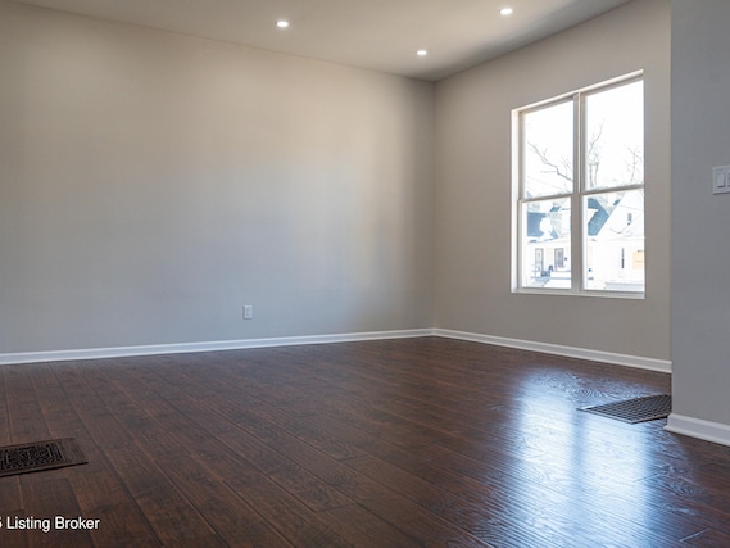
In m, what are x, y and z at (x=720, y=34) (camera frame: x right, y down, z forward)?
(1.55, -1.05, 2.59)

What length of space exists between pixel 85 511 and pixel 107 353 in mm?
3325

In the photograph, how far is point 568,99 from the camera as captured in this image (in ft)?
17.2

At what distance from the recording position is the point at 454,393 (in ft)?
11.8

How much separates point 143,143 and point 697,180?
425 centimetres

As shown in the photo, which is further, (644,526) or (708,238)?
(708,238)

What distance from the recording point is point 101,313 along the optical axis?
493 centimetres

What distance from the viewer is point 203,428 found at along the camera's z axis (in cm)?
281

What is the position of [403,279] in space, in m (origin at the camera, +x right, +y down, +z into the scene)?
(0.42, 0.06, 6.52)

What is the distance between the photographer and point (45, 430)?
9.14 feet

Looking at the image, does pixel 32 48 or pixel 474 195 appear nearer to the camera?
pixel 32 48

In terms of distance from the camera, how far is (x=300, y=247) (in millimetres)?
5876

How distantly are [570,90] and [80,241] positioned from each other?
171 inches

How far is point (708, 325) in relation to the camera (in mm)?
2623

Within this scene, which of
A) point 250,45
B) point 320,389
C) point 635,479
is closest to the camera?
point 635,479

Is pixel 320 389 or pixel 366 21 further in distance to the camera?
pixel 366 21

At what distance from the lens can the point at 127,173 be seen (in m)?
5.03

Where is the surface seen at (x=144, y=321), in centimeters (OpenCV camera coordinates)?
(-191, 41, 511)

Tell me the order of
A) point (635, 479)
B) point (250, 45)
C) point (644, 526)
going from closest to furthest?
1. point (644, 526)
2. point (635, 479)
3. point (250, 45)

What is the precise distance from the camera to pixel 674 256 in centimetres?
274

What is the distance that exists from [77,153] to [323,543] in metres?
4.27

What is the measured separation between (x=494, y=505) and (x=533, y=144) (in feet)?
14.4

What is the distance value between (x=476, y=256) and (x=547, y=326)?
112 cm
